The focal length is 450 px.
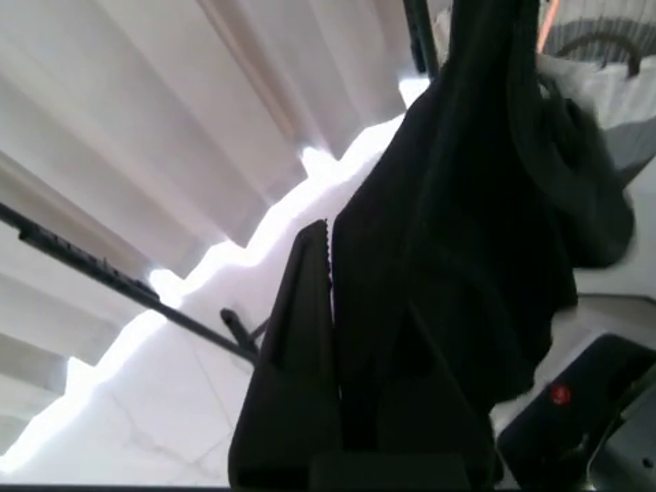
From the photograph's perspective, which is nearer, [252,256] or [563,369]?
[563,369]

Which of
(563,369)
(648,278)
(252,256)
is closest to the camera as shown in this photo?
(563,369)

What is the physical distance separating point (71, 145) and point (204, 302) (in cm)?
59.7

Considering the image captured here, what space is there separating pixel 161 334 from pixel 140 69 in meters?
0.752

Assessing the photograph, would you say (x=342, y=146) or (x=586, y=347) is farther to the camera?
(x=342, y=146)

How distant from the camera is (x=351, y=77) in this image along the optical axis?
3.847 feet

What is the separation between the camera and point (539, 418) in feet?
2.329

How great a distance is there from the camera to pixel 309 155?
126.6 cm

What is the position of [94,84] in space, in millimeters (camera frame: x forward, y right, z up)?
(833, -457, 318)

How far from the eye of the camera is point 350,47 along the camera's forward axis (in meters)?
1.111

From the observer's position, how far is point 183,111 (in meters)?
0.976

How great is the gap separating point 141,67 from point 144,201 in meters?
0.326

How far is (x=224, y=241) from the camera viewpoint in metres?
1.274

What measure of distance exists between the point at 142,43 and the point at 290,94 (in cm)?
37.9

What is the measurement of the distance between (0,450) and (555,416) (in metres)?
1.535

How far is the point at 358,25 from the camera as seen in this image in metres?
1.080

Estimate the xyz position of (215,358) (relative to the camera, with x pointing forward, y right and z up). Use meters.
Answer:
(1.192, -0.310, -0.310)

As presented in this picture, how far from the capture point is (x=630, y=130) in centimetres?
83.5

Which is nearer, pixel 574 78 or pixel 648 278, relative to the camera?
pixel 574 78

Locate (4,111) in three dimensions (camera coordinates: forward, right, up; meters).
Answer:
(0.773, -0.600, 0.251)

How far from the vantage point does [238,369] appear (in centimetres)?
116.4

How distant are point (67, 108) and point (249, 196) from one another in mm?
511

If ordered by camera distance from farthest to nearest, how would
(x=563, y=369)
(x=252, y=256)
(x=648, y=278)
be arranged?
(x=252, y=256) > (x=648, y=278) > (x=563, y=369)
